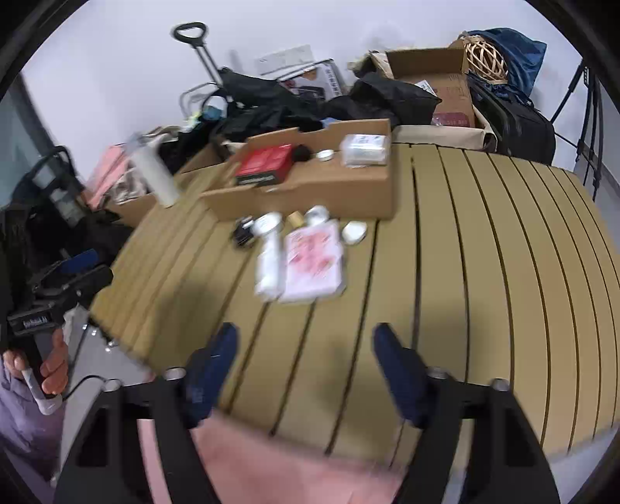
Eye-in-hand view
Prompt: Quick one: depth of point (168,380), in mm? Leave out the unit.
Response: 69

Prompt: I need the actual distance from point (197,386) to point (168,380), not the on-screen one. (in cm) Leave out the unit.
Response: 1.3

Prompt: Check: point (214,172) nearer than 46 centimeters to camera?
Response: no

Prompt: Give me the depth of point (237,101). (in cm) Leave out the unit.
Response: 69.8

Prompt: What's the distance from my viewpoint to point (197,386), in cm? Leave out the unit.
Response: 6.9

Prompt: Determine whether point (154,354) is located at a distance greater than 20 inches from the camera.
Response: no

